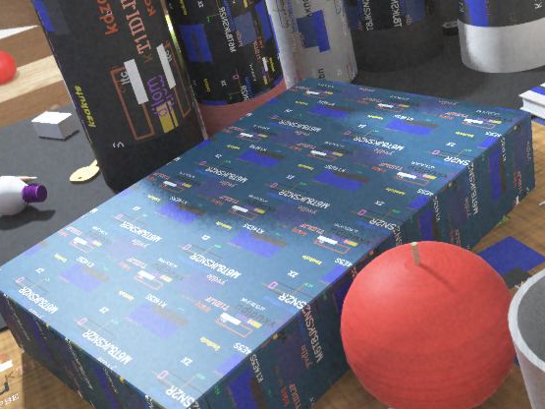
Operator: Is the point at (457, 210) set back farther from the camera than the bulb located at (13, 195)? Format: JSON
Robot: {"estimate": false}
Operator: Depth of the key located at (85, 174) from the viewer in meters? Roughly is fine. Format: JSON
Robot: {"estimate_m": 0.62}
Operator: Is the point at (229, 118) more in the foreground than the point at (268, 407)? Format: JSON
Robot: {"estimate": false}
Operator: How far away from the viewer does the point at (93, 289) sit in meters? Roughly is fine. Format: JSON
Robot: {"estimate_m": 0.38}
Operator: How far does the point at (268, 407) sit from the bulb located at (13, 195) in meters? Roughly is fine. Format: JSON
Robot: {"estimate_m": 0.33}
